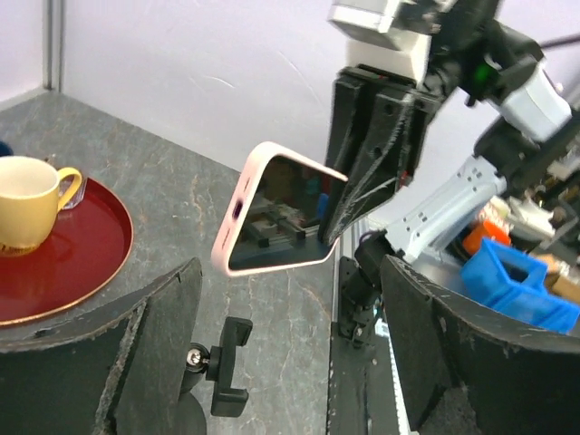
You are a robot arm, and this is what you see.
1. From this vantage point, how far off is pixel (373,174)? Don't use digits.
Twenty-eight centimetres
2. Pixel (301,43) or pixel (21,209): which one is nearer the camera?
Pixel (21,209)
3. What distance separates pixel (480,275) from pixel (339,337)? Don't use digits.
Forty-four centimetres
